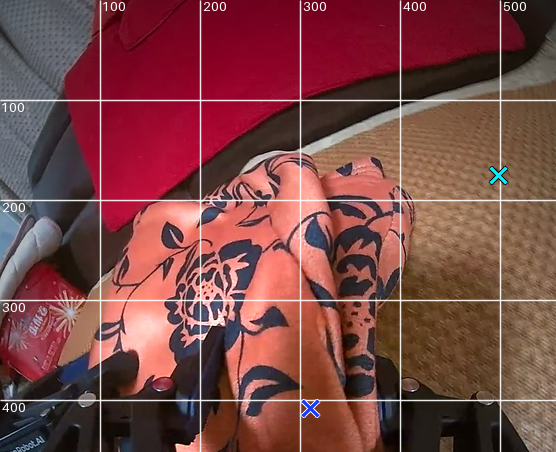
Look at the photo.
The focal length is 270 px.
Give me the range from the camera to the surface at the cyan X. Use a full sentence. The image puts the surface at the cyan X at a depth of 14.7 cm.
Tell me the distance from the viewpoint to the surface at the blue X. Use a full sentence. Along the camera's viewing axis, the surface at the blue X is 6.9 cm out.
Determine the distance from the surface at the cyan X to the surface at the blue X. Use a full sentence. The distance separating the surface at the cyan X and the surface at the blue X is roughly 19.6 cm.
